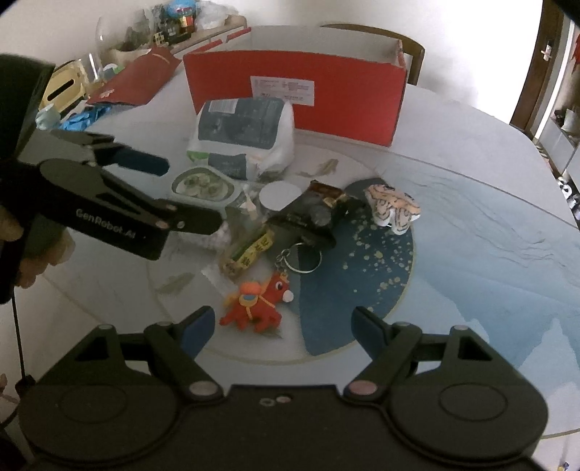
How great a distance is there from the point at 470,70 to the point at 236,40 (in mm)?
1035

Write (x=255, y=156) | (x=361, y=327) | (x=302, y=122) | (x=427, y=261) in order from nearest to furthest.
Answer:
1. (x=361, y=327)
2. (x=427, y=261)
3. (x=255, y=156)
4. (x=302, y=122)

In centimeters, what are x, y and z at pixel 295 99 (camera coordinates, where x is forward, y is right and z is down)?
(29.2, 1.4, -17.9)

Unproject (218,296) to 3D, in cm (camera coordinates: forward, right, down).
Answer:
(20.0, -5.0, 3.7)

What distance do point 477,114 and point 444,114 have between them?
10.9 centimetres

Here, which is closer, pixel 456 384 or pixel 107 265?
pixel 456 384

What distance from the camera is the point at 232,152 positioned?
0.266 meters

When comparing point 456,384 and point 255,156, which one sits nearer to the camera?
point 456,384

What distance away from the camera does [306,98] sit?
28.5 centimetres

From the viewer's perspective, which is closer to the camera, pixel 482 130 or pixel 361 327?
pixel 361 327

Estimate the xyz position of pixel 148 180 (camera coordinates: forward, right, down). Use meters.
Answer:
(0.289, -0.162, -0.081)

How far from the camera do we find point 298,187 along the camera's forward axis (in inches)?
9.71

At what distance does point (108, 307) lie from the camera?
0.643ft

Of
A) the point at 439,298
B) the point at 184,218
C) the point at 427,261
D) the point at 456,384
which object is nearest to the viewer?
the point at 456,384

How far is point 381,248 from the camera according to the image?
221 mm

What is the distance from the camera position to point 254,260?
215 millimetres

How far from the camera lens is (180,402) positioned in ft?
0.165

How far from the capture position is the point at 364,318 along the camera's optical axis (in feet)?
0.372

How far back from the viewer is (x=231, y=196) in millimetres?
210

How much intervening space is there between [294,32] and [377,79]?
10.33 inches

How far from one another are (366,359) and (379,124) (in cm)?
25.6

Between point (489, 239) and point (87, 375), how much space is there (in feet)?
1.041

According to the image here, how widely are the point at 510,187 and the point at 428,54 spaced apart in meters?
0.943
